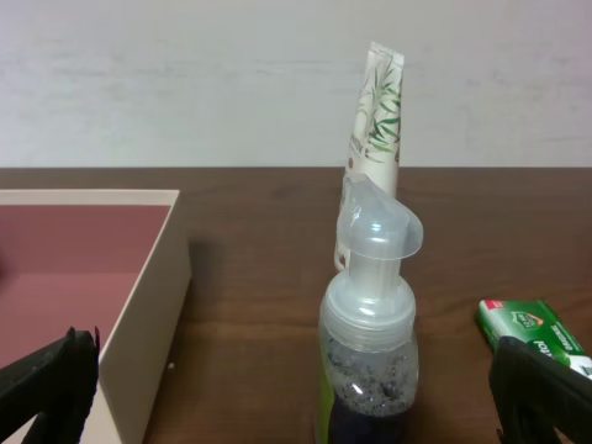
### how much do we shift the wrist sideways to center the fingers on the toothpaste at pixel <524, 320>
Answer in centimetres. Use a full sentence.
To be in line with the toothpaste at pixel <524, 320>, the fingertips should slide 17.5 centimetres right.

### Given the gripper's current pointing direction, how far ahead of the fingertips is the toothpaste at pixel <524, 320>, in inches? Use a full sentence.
Projected onto the approach axis, the distance from the fingertips to the toothpaste at pixel <524, 320> comes to 6.8 inches.

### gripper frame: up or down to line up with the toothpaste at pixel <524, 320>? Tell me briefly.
It's down in the gripper's frame.

